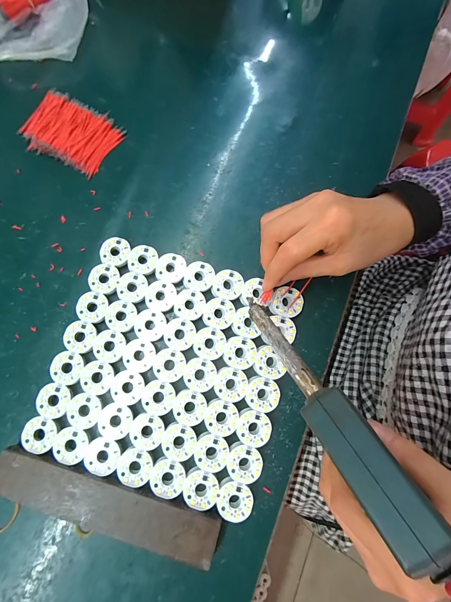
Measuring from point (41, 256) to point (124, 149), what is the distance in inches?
6.07

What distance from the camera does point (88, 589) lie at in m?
0.23

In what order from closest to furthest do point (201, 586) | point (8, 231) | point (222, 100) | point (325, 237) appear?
point (325, 237) → point (201, 586) → point (8, 231) → point (222, 100)

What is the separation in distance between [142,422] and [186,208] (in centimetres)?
22.4

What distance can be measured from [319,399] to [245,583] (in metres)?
0.20

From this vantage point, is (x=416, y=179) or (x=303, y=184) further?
(x=303, y=184)

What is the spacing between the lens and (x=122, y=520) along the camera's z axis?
226 millimetres

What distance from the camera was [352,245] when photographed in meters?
0.22

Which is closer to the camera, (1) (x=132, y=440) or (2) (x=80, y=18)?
(1) (x=132, y=440)

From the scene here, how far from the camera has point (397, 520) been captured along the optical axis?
122 millimetres

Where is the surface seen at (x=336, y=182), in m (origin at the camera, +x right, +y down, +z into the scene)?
(0.126, -0.134, 0.307)

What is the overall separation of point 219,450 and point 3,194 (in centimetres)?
35.8

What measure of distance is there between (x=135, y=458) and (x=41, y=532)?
10.3 centimetres

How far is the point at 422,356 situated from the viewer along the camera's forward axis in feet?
0.71

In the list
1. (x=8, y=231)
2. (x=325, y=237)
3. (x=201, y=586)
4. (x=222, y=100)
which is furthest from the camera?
(x=222, y=100)

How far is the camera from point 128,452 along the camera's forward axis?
0.24 meters

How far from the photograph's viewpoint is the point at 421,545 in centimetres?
11.6

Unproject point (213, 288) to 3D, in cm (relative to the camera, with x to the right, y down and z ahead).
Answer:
(-1.2, -1.2, 27.6)

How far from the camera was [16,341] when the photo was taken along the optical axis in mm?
273

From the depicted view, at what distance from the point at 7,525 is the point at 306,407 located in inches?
11.17

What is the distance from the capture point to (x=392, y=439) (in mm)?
183

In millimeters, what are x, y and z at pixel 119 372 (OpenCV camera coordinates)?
(-101, 69, 259)

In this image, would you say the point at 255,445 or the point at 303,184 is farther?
the point at 303,184
